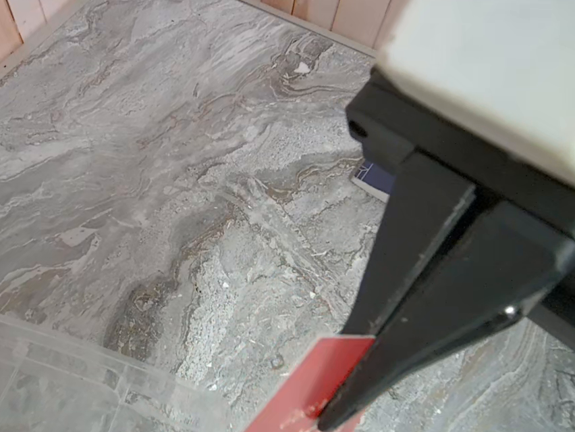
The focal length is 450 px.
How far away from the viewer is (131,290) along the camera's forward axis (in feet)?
1.36

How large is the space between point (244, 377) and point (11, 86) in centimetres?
42.8

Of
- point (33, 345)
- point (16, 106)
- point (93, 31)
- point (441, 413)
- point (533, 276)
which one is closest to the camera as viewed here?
point (533, 276)

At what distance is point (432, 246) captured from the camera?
0.13m

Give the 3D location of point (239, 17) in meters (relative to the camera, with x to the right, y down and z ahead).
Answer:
(-0.073, -0.257, 0.646)

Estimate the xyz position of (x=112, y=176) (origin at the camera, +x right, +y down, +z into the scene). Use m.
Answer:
(-0.195, -0.041, 0.476)

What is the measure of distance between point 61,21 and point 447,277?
64.6cm

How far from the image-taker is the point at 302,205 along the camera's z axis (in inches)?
19.77

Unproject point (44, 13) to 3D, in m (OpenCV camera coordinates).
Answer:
(-0.336, -0.261, 0.588)

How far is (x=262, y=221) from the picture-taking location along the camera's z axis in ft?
1.58

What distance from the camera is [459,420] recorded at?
42.0 centimetres

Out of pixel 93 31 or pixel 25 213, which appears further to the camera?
pixel 93 31

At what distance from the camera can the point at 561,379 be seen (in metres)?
0.46

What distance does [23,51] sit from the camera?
55.6 cm

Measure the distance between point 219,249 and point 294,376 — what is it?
35.2cm

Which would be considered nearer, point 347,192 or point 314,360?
point 314,360

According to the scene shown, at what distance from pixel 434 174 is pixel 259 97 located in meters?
0.47

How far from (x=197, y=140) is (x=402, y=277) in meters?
0.43

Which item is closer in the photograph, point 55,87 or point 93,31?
point 55,87

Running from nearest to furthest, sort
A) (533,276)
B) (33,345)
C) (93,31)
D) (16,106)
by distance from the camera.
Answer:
(533,276)
(33,345)
(16,106)
(93,31)

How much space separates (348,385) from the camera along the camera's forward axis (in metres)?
0.13

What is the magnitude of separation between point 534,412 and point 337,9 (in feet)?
1.75

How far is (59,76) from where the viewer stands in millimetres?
534
